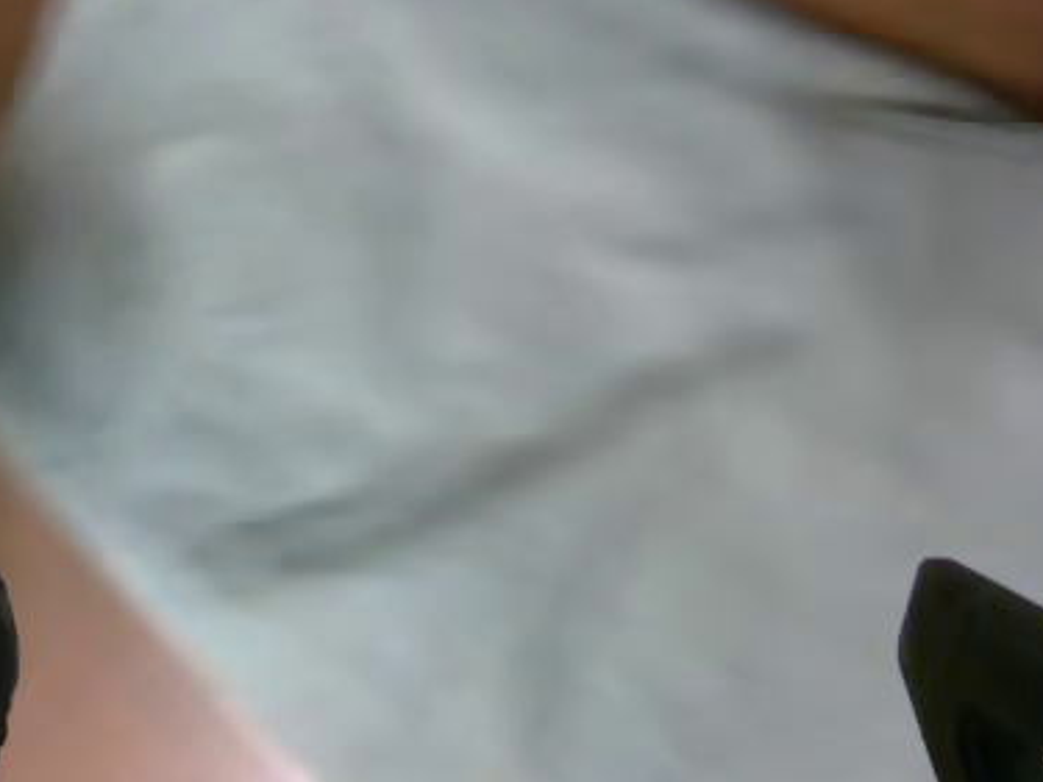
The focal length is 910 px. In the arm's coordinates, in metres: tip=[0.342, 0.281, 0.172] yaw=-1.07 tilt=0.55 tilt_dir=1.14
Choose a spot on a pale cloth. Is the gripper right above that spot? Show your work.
Pale cloth: pixel (627, 371)
Where the gripper would land: (663, 432)
Offset right in the image: about -0.011 m
Offset up in the image: about 0.017 m
Image right, in the arm's axes = (cos(yaw), sin(yaw)) = (cos(-1.07), sin(-1.07)) = (0.480, -0.877)
Image up, in the arm's axes = (-sin(yaw), cos(yaw)) = (0.877, 0.480)
Move = offset right * image right + offset up * image up = -0.011 * (0.480, -0.877) + 0.017 * (0.877, 0.480) = (0.010, 0.018) m
Target = tip + move = (0.342, 0.281) + (0.010, 0.018) = (0.352, 0.299) m
Distance to move = sqrt(0.010^2 + 0.018^2) = 0.021 m
Lined up (within 0.02 m)? 0.021 >= 0.02, so no
